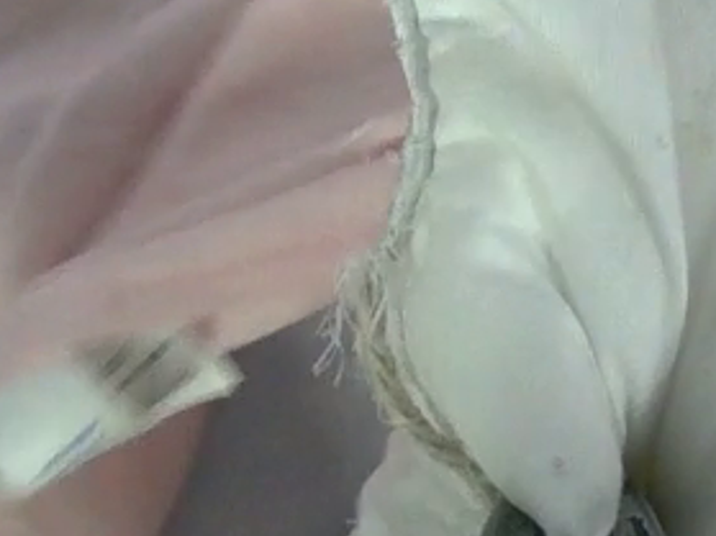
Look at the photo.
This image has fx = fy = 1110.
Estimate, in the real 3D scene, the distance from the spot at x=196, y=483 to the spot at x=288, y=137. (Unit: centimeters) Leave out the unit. 9.3
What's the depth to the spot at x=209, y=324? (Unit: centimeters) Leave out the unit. 23.4
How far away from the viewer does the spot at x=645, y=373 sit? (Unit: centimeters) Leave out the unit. 13.0
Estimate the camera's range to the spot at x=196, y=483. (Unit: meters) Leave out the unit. 0.294
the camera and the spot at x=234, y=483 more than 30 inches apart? No.
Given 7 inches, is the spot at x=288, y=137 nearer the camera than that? No.
